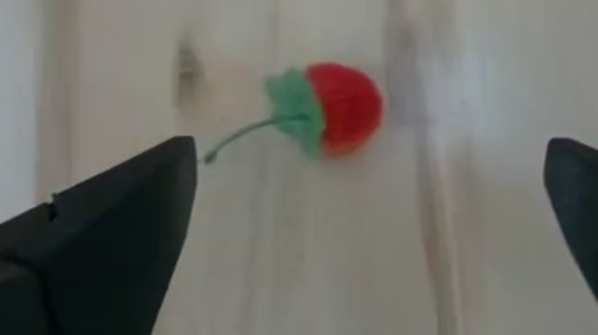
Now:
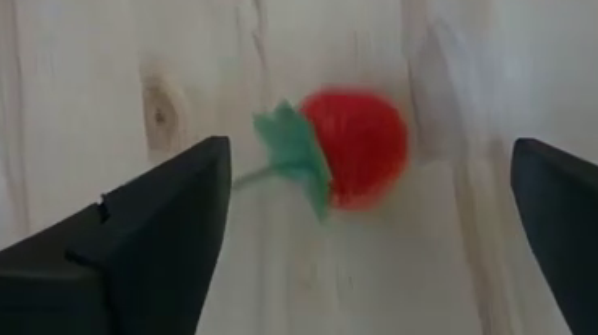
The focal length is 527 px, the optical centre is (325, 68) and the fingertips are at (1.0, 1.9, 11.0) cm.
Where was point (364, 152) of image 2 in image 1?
[349, 112]
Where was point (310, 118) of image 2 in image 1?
[309, 82]
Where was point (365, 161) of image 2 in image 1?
[349, 119]
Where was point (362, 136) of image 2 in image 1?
[348, 99]
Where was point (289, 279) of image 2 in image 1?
[278, 209]
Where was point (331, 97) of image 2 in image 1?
[326, 68]
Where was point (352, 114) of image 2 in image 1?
[342, 82]
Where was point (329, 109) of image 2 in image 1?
[326, 75]
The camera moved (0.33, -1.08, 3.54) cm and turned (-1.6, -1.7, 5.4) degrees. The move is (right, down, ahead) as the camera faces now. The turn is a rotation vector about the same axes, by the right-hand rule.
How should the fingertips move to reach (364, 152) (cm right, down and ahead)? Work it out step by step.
In image 1: (349, 112)
Lens distortion: small
Without the rotation = (349, 112) rotated by (1.6, 1.7, -5.4) degrees = (368, 94)
Shift in y = 94 − 152 = -58 px
Pixels from centre = 94 − 68 = 26 px
Depth = (focal length × move down − pixels from centre × move ahead) ÷ shift = (527 × (-1.08) − 26 × 3.54) ÷ (-58) = (-569.16 − 92.04) ÷ (-58) = -661.2 ÷ (-58) = 11.4 cm
Right of the camera = (x − centre x) × depth ÷ focal length = (364 − 325) × 11.4 ÷ 527 = 0.8 cm
Down from the camera = (y − centre y) × depth ÷ focal length = (152 − 68) × 11.4 ÷ 527 = 1.8 cm
From the fingertips = (right, down, depth) − fingertips = (0.8, 1.8, 11.4) − (1.0, 1.9, 11.0) = (-0.2, -0.1, 0.4) cm
Would closing now pinch that exact spot? yes
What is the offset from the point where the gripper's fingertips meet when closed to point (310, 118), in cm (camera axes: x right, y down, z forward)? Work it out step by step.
In image 1: (309, 82)
Lens distortion: small
Without the rotation = (309, 82) rotated by (1.6, 1.7, -5.4) degrees = (325, 68)
Shift in y = 68 − 118 = -50 px
Pixels from centre = 68 − 68 = 0 px
Depth = (focal length × move down − pixels from centre × move ahead) ÷ shift = (527 × (-1.08) − 0 × 3.54) ÷ (-50) = (-569.16 − 0) ÷ (-50) = -569.16 ÷ (-50) = 11.4 cm
Right of the camera = (x − centre x) × depth ÷ focal length = (310 − 325) × 11.4 ÷ 527 = -0.3 cm
Down from the camera = (y − centre y) × depth ÷ focal length = (118 − 68) × 11.4 ÷ 527 = 1.1 cm
From the fingertips = (right, down, depth) − fingertips = (-0.3, 1.1, 11.4) − (1.0, 1.9, 11.0) = (-1.3, -0.8, 0.4) cm
Would closing now pinch that exact spot? maybe
